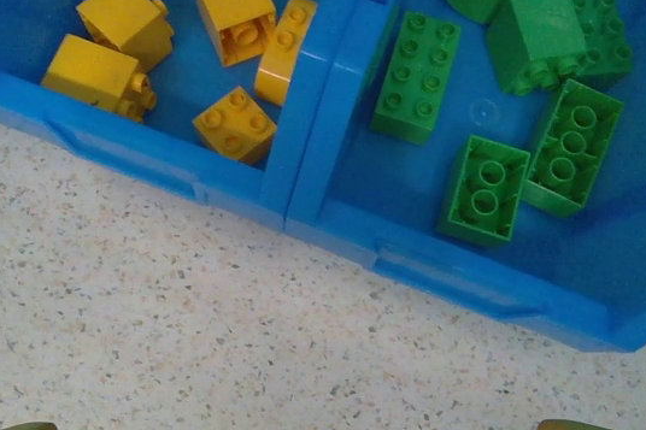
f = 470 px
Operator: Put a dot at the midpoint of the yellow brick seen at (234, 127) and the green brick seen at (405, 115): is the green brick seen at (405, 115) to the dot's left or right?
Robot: right
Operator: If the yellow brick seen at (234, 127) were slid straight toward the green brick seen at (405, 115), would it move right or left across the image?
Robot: right
